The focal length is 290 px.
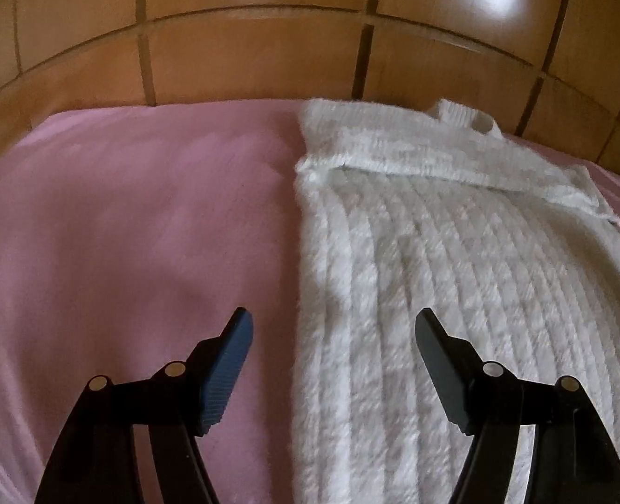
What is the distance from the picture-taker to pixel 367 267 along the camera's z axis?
0.172 meters

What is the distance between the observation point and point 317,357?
0.447 ft

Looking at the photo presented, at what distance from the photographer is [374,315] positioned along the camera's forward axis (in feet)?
0.495

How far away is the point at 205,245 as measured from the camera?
0.647 feet

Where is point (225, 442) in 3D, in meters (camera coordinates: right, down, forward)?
(-0.043, 0.094, 0.114)

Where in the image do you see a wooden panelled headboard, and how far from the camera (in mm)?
(289, 45), 386 mm

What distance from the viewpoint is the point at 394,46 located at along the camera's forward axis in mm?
379

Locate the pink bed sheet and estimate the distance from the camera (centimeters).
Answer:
[115,246], 19.2 centimeters

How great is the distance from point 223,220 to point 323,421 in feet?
0.527

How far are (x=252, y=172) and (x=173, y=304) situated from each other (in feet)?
0.489

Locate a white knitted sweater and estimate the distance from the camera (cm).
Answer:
(466, 274), 16.7 cm

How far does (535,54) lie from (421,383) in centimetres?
63.9

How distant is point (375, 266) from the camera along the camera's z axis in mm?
172

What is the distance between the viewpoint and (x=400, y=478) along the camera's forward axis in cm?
9.3

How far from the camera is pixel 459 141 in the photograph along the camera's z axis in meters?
0.291

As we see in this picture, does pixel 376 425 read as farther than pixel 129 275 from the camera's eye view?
No

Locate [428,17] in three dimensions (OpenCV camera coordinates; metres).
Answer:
(0.191, -0.395, 0.328)

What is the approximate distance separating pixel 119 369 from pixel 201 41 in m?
0.493

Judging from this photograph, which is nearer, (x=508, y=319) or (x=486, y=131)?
(x=508, y=319)

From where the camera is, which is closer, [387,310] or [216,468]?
[216,468]
